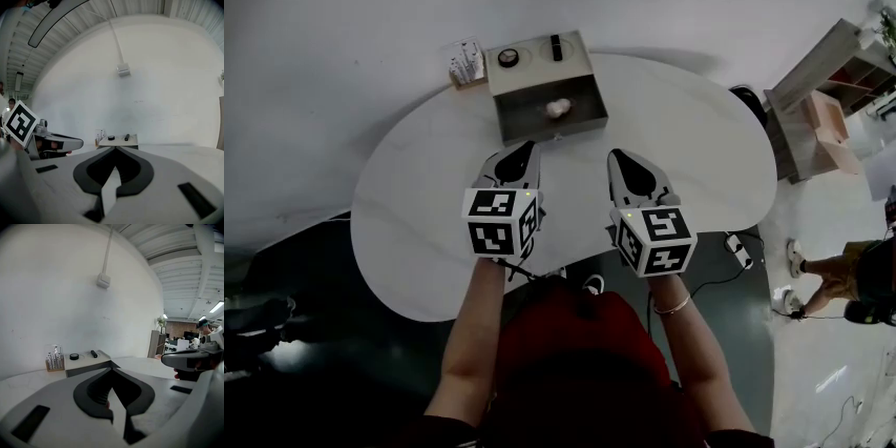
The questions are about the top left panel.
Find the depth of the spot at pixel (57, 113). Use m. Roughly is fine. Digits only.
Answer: 0.75
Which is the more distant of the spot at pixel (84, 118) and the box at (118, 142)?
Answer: spot at pixel (84, 118)
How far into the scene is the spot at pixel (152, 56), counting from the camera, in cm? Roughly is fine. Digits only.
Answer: 39
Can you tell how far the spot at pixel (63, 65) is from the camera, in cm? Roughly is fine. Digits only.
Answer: 74
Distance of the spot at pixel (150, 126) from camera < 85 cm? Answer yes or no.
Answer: Yes
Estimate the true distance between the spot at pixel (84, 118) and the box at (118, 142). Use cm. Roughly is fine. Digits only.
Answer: 38
